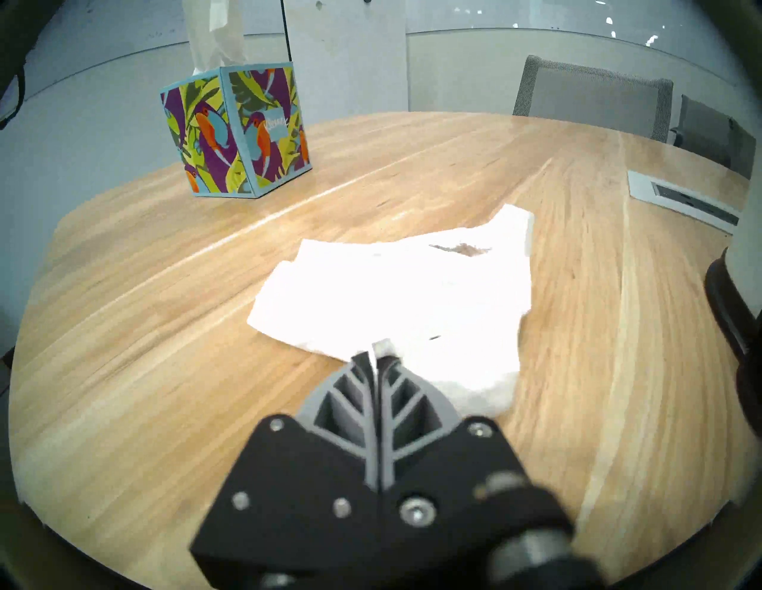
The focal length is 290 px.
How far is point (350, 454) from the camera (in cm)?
6.7
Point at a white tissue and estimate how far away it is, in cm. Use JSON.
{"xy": [448, 310], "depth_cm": 13.3}
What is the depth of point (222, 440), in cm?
9.7
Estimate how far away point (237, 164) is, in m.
0.280
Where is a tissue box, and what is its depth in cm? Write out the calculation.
Location: (234, 119)
Edge pixels: (223, 67), (248, 197)
Size in pixels = √((248 − 223)² + (197 − 67)²) = 132 px
Physical size ≈ 12.7 cm
Distance = focal length × physical size ÷ size in pixels = 290 × 12.7 ÷ 132 = 27.9 cm
